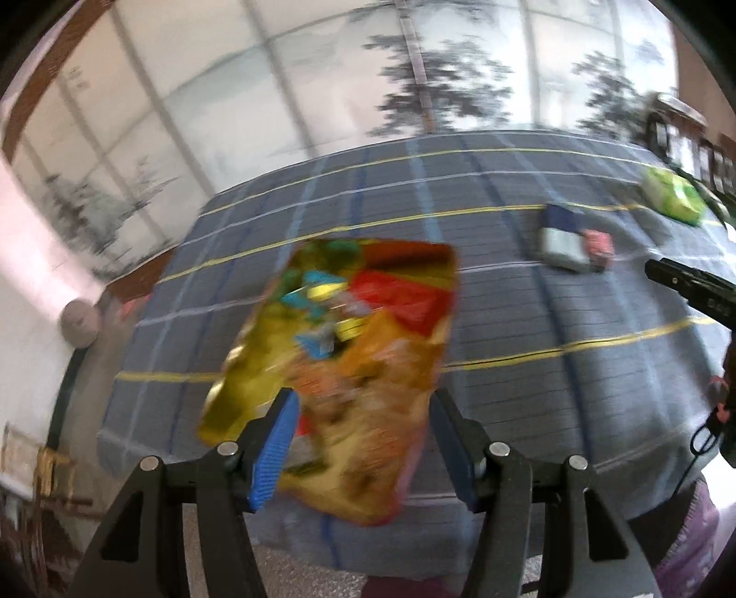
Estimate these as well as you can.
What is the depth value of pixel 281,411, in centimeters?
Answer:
9.6 cm
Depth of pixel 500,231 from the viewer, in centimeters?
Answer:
30.4 cm
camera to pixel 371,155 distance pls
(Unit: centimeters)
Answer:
52.6 cm
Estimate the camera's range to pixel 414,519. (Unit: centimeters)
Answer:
16.3 cm
